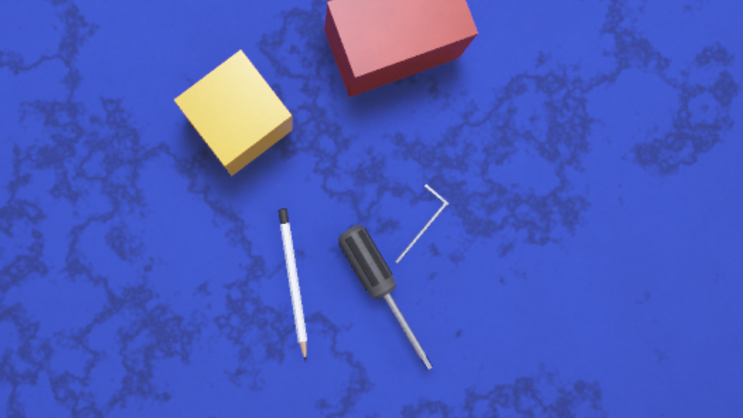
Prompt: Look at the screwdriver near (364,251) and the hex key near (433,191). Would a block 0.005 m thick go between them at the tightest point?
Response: yep

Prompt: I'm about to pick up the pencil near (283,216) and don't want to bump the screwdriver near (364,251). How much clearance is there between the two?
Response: 0.035 m

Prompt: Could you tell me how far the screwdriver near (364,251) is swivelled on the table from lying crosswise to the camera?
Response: 59 degrees

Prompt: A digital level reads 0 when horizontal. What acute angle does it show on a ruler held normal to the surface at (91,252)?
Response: 90 degrees

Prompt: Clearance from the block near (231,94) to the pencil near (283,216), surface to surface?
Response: 0.043 m

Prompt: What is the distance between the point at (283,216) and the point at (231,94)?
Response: 0.104 m

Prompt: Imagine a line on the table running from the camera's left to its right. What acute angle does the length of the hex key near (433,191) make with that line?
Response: 50 degrees

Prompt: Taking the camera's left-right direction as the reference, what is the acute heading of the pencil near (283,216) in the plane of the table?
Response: 81 degrees

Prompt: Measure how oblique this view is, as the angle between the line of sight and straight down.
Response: 7 degrees

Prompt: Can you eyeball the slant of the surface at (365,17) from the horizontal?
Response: 0 degrees

